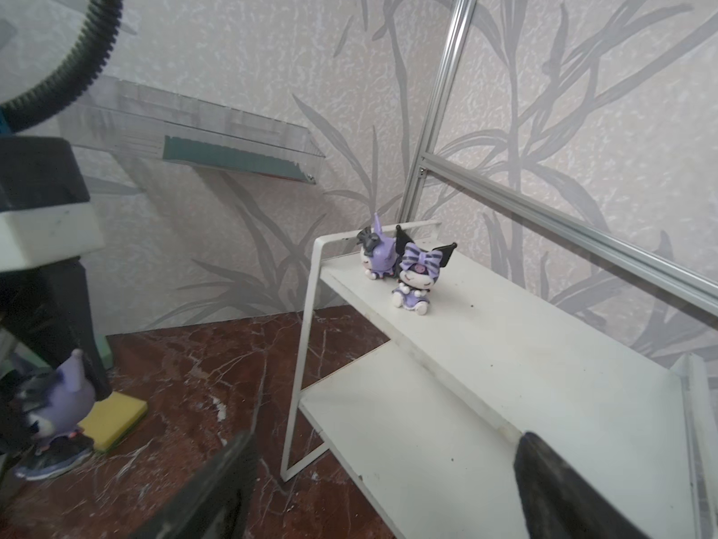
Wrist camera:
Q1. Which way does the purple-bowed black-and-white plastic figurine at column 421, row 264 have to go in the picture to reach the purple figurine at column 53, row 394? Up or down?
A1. Down

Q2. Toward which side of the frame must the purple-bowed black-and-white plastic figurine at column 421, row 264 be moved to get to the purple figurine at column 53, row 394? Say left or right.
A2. Left

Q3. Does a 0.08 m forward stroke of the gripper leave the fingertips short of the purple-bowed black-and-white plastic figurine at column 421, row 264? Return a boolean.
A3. True

